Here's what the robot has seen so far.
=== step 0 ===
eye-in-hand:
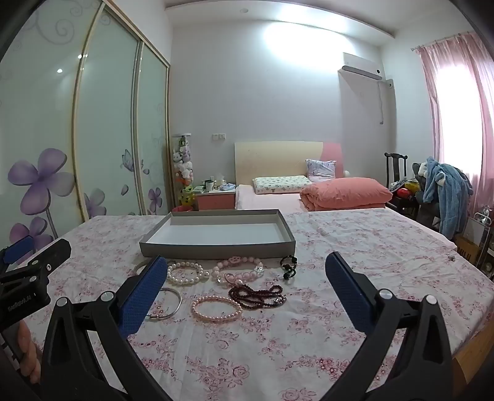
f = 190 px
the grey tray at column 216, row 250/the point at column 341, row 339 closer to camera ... The point at column 341, row 339
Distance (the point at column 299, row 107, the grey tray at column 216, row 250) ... 2.49 m
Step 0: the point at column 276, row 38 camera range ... 2.01 m
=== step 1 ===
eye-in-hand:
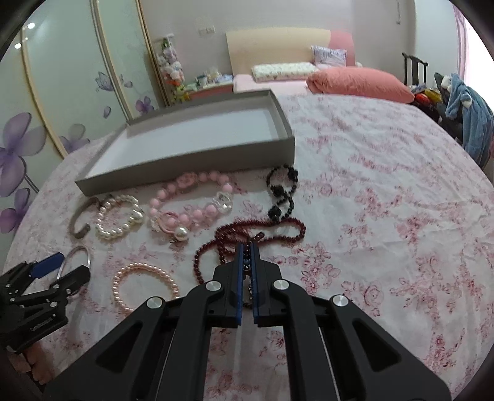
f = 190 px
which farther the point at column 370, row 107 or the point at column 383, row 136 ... The point at column 370, row 107
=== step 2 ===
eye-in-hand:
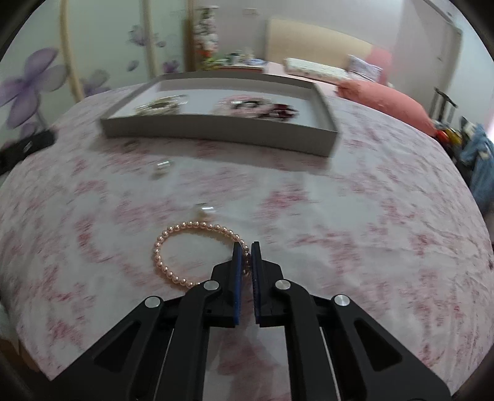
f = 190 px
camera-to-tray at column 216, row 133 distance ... 0.20 m
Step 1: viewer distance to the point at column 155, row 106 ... 1.78 m
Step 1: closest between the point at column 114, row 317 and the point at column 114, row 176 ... The point at column 114, row 317
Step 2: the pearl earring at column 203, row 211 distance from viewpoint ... 0.15 m
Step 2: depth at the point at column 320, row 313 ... 0.06 m
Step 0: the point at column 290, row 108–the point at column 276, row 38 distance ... 1.18 m
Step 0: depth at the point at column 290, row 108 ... 2.30 m
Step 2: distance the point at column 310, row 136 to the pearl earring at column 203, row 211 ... 0.13 m
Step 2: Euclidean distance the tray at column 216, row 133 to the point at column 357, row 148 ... 0.19 m
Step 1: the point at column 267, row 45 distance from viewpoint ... 1.56 m
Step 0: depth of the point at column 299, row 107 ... 2.30 m
